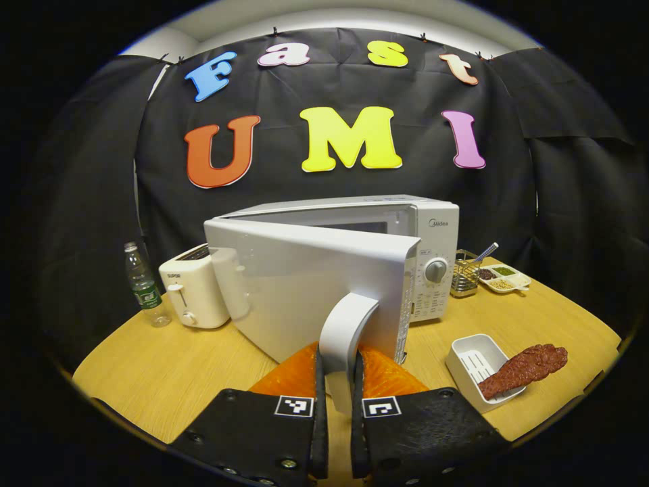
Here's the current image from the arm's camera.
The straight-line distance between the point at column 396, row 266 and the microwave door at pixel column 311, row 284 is 6.3 centimetres.
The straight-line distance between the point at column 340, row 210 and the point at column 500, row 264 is 54.8 centimetres.
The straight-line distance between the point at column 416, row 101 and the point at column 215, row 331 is 101.8 centimetres.
